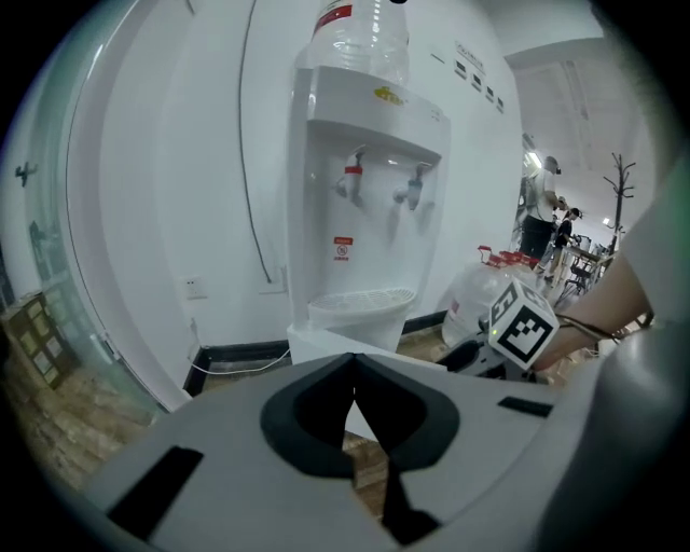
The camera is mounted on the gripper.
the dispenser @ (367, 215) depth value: 28.0 cm
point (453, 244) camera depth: 71.7 cm
